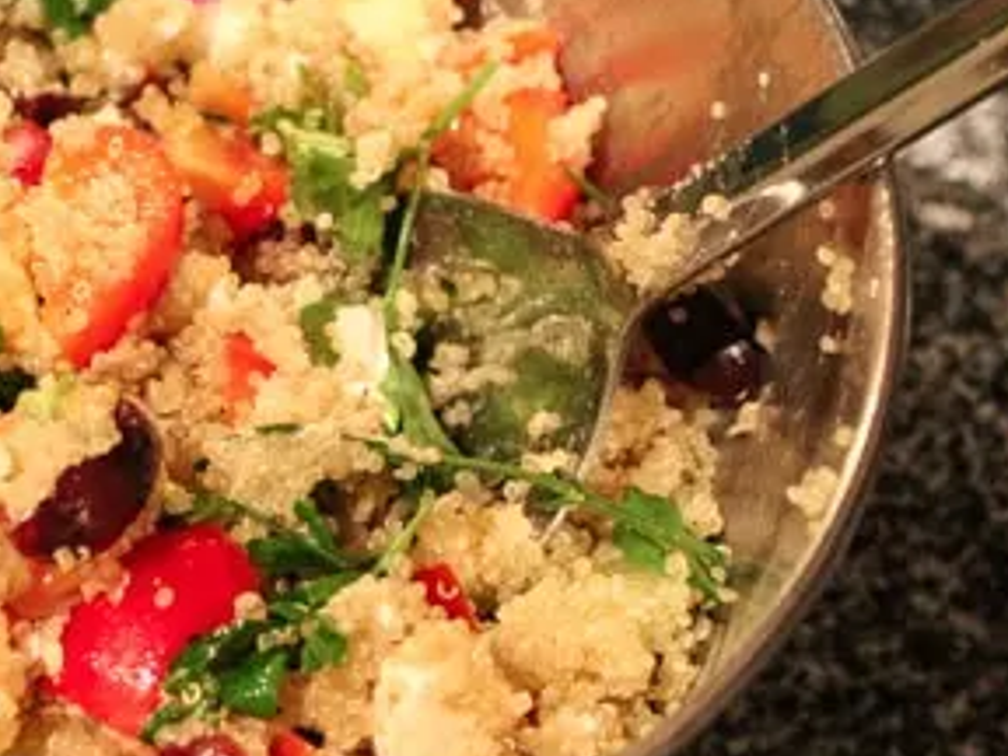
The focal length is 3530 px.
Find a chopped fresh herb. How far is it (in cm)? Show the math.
Pixel: (624, 512)
Edges: (372, 442), (726, 561)
Size in the image = sqrt((726 - 372)**2 + (561 - 442)**2) = 373 px
Physical size ~ 5.7 cm
Depth = focal length * physical size / size in the image = 3530 * 5.7 / 373 = 53.9 cm
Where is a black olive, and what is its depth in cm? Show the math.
Pixel: (96, 495)
Edges: (29, 554), (155, 435)
Size in the image = sqrt((155 - 29)**2 + (554 - 435)**2) = 173 px
Physical size ~ 2.6 cm
Depth = focal length * physical size / size in the image = 3530 * 2.6 / 173 = 53.1 cm
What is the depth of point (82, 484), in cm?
51.9
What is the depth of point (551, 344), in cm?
55.7
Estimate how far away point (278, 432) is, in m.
0.545
